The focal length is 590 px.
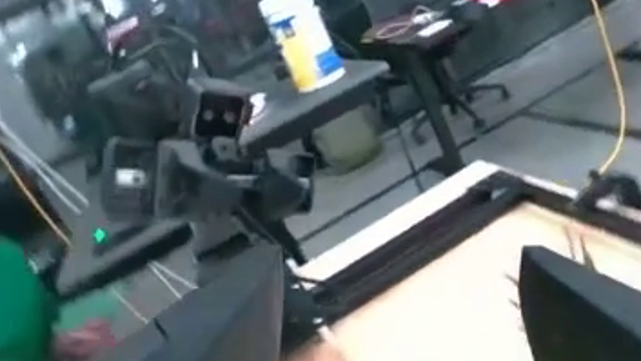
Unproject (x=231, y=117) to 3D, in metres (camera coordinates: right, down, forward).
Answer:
(-0.074, -0.054, 0.503)

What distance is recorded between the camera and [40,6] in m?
3.301

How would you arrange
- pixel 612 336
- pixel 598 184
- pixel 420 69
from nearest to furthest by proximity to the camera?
1. pixel 612 336
2. pixel 598 184
3. pixel 420 69

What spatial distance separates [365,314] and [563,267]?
0.626 metres

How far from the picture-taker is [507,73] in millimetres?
3595

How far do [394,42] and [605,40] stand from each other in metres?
1.760

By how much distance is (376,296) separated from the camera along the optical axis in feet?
2.365

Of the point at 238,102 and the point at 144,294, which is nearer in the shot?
the point at 238,102

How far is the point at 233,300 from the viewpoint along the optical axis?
8.2cm

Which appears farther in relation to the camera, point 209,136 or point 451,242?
point 451,242

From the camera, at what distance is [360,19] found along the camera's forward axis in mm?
3598

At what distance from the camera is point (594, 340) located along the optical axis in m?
0.077

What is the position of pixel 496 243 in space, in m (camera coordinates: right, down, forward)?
(0.213, 0.076, 0.699)

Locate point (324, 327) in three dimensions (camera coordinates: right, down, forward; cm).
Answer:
(0.6, 17.3, 70.1)

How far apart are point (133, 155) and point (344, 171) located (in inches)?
126.15

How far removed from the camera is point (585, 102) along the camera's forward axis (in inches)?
118.30

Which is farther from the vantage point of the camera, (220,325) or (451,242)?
(451,242)

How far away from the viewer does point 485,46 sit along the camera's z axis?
3569 mm

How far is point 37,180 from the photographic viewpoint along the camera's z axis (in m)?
3.498

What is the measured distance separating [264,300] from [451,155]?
2.736 m

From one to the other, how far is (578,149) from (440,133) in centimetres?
63.6

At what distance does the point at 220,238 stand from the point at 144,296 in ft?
8.852

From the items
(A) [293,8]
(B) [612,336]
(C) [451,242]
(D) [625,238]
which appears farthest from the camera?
(A) [293,8]
